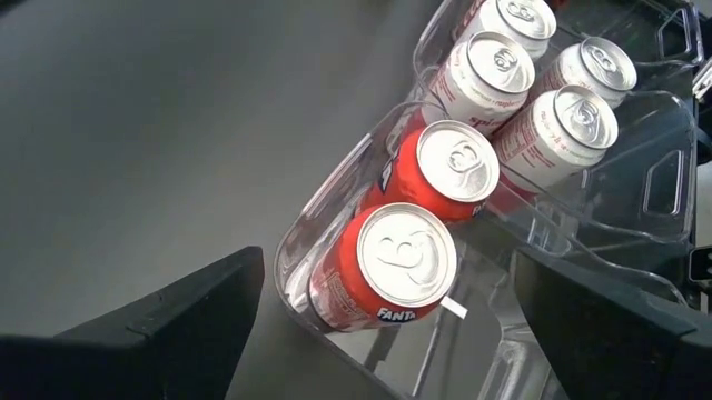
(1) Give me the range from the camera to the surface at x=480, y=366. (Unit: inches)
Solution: 12.1 inches
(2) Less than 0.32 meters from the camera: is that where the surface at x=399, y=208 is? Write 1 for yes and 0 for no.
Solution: 1
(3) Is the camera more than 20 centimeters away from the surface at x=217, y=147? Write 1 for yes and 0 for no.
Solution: 1
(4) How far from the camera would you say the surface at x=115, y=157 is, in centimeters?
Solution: 28.9 centimeters
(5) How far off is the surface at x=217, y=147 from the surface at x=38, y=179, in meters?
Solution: 0.131 meters
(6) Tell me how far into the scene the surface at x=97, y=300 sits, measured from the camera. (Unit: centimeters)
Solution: 25.3 centimeters
